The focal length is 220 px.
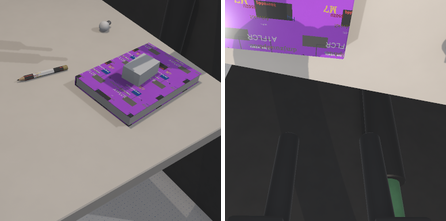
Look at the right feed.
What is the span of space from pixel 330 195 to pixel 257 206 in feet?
0.583

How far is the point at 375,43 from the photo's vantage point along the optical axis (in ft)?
0.916

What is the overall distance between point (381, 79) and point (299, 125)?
40.8 centimetres

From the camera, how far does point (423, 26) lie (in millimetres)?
262

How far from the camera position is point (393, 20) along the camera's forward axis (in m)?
0.256

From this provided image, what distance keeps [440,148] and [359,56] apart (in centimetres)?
60.4

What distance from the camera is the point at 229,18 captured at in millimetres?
230

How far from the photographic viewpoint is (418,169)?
0.692 m

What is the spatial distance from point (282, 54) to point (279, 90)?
18.61 inches

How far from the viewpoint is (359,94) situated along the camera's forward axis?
831 mm

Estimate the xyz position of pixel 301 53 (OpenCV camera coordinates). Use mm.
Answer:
(-40, -68, 263)

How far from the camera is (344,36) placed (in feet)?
0.806

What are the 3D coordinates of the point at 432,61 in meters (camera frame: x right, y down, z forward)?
(0.127, -0.065, 0.300)

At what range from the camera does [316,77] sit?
324mm

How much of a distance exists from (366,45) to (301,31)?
0.282ft

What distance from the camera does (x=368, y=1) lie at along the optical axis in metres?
0.240

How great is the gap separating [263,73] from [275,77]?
0.156 feet

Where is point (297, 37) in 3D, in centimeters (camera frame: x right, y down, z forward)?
(-4.2, -8.1, 24.7)
